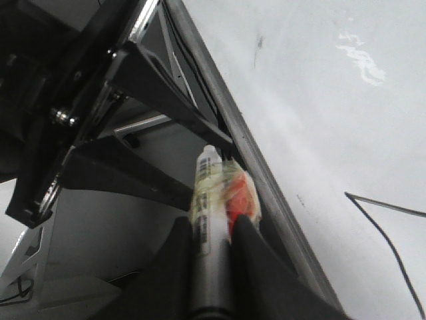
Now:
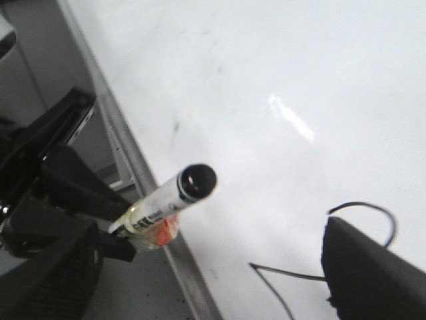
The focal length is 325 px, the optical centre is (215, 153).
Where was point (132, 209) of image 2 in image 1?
moved
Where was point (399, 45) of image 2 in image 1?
out of view
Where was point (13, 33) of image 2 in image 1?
moved
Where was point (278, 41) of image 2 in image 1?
out of view
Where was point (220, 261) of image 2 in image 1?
[308, 188]
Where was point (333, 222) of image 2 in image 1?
on the gripper
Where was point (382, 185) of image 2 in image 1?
out of view
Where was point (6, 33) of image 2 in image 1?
moved
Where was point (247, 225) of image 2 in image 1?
[346, 151]
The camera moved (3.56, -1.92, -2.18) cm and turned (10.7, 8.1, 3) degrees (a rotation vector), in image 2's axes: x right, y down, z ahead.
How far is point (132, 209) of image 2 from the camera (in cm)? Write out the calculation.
Match in image 1: it moved, so can't triangulate
Depth ~ 18.1 cm
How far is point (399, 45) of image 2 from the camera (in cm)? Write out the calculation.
Match in image 1: out of view, so can't triangulate
Depth ~ 21.9 cm
